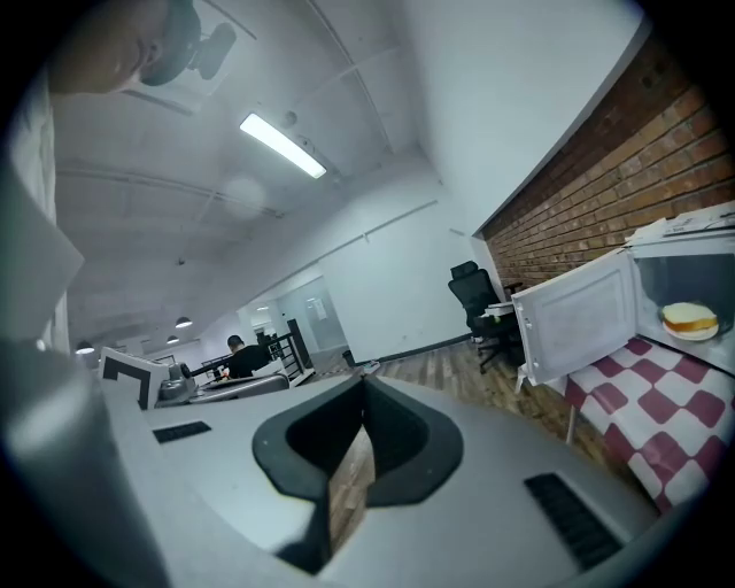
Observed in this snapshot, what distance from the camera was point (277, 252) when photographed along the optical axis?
3.510 m

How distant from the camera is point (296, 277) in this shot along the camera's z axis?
11.329 ft

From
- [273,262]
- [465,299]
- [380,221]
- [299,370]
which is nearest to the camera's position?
[465,299]

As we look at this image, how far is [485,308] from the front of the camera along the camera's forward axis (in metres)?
1.702

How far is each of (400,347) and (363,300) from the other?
0.999 metres

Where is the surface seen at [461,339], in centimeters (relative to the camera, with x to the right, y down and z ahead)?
(143.4, 74.8, 240.7)

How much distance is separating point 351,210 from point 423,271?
1.591 m

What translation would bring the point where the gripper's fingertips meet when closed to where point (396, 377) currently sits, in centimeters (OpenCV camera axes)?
(40.4, 110.4, 204.5)

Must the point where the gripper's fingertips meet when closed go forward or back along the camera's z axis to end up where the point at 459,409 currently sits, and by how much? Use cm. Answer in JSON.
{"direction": "back", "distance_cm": 4.6}

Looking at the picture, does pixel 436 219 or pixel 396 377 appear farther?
pixel 436 219

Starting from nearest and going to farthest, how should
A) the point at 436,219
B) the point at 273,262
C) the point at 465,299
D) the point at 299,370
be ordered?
the point at 465,299 → the point at 436,219 → the point at 299,370 → the point at 273,262

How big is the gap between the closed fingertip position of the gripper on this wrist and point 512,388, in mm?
1683

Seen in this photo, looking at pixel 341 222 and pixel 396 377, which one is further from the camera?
pixel 341 222

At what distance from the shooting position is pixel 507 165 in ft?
2.524

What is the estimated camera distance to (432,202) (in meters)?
2.385

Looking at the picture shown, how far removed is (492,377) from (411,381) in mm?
897

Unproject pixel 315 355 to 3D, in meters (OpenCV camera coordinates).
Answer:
(-1.143, 1.446, 3.633)

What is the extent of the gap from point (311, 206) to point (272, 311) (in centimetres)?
253.7

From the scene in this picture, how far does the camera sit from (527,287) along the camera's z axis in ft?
4.379

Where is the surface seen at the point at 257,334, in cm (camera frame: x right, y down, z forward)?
(-271.3, 110.9, 384.9)

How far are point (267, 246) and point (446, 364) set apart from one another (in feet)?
13.624

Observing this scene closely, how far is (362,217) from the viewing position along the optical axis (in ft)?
9.191

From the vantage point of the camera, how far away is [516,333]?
148.0 centimetres

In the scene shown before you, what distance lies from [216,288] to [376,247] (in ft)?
15.989

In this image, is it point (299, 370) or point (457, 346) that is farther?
point (299, 370)

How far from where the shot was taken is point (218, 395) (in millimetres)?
108

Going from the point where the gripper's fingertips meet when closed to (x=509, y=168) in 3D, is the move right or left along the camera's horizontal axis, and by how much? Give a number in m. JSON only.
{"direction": "right", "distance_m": 0.889}
